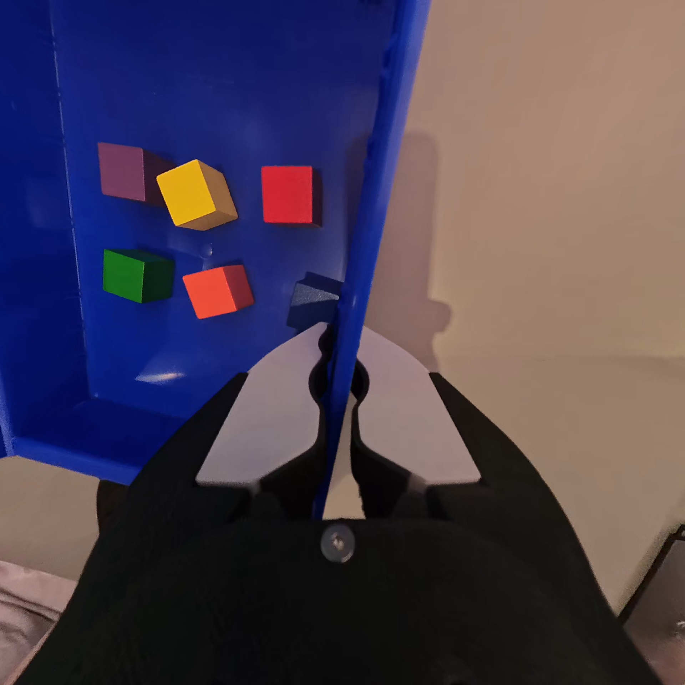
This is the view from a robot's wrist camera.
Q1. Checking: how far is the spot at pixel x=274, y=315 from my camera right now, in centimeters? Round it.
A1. 18 centimeters

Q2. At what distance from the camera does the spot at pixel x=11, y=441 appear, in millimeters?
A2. 178 millimeters

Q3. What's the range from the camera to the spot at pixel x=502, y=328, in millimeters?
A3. 173 millimeters

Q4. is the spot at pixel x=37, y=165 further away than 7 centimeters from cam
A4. Yes

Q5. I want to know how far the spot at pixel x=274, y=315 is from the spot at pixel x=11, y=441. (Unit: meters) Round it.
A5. 0.18 meters

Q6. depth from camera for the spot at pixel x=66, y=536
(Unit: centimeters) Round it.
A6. 28 centimeters

